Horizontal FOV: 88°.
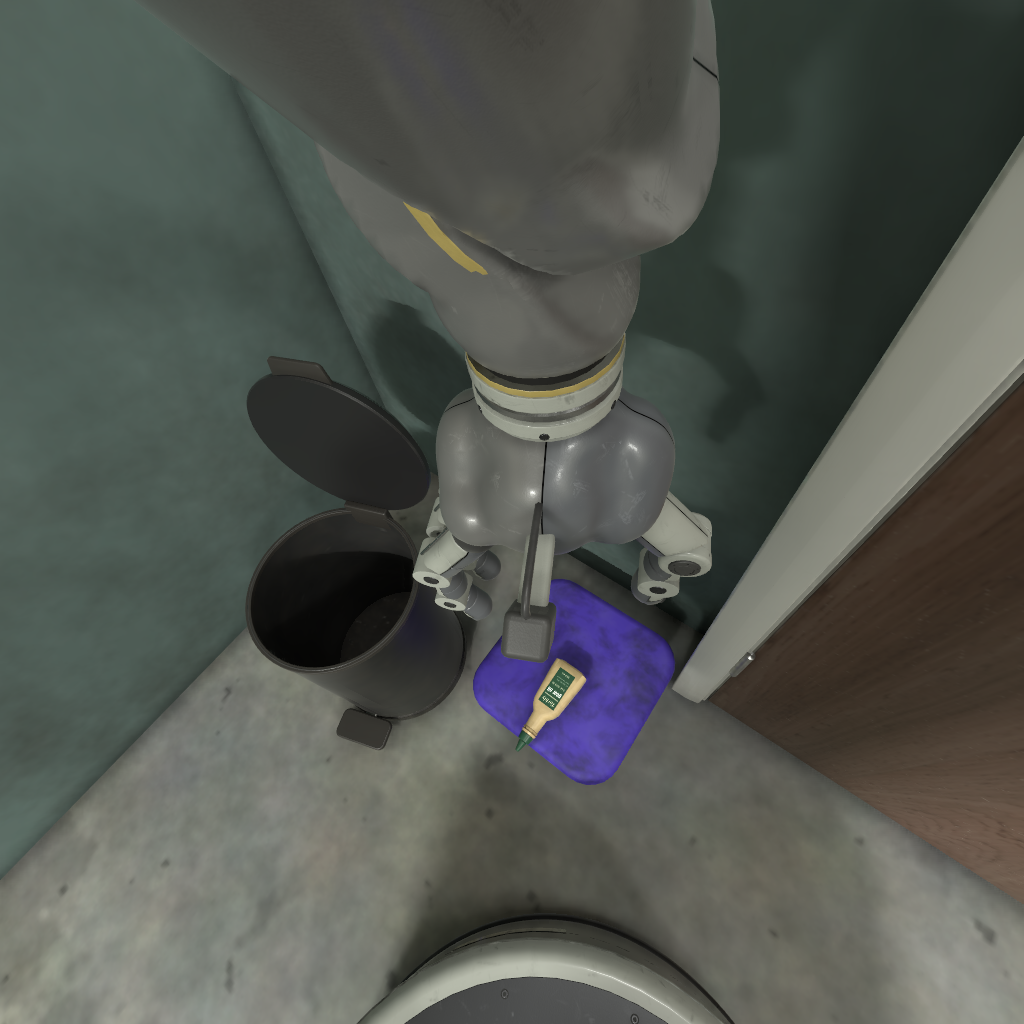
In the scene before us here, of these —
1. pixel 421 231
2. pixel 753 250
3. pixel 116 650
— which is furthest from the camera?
pixel 116 650

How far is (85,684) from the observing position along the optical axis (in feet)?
2.795

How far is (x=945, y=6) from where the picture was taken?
0.834ft

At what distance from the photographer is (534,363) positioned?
159mm

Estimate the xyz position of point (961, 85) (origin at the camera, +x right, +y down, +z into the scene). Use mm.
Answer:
(232, -220, 270)

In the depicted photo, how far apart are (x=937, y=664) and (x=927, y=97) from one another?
1.395ft

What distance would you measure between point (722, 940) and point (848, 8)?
3.305ft

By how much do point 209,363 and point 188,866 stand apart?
824 millimetres

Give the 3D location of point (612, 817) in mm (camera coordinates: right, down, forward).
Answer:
(162, 492, 843)

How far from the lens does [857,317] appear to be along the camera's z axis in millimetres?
387

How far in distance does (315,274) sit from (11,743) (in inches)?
33.84

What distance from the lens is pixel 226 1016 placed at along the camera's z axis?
771 millimetres

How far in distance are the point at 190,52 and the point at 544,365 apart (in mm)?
729

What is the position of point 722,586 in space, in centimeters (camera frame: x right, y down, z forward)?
(32.2, 11.4, 80.0)

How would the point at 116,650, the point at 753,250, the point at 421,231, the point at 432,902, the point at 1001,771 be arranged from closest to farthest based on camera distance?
the point at 421,231, the point at 753,250, the point at 1001,771, the point at 432,902, the point at 116,650

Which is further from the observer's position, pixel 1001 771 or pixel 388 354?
pixel 388 354

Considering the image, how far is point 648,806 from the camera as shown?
2.774 ft

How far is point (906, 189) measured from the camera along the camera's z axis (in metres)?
0.315

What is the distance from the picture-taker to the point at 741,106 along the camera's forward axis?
0.335 metres

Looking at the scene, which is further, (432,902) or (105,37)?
(432,902)

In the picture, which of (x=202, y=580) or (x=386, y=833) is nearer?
(x=386, y=833)

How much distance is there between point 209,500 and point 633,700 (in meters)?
0.762

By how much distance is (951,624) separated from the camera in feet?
1.352
